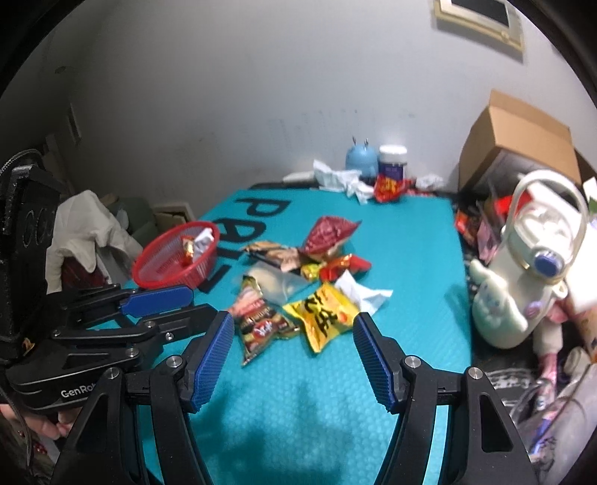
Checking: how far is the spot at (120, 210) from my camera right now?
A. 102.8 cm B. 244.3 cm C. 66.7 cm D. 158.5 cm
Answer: A
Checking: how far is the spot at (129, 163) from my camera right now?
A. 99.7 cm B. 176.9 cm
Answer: A
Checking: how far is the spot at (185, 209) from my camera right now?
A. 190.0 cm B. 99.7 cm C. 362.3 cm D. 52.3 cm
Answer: B
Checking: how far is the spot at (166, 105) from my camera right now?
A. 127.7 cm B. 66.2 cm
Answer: B
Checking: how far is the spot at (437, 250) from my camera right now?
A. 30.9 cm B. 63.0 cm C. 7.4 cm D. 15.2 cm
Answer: A
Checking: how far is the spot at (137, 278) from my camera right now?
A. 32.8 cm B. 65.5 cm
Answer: A
